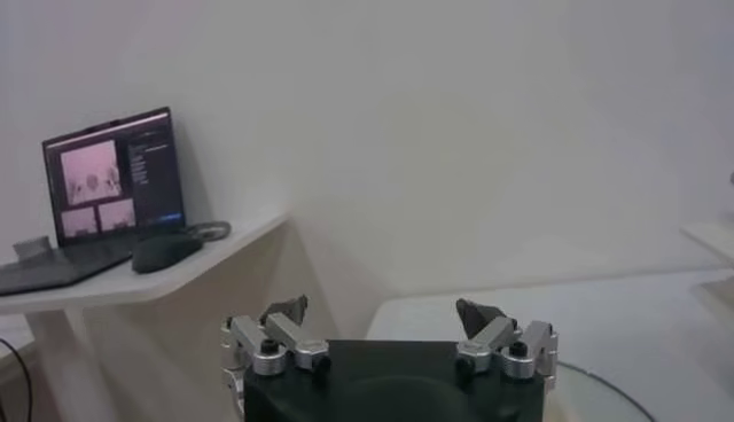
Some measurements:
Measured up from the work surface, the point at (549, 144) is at 23.4 cm.
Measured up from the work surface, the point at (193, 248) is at 22.1 cm.
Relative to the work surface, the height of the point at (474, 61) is 39.3 cm.
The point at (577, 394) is 0.0 cm above the work surface.
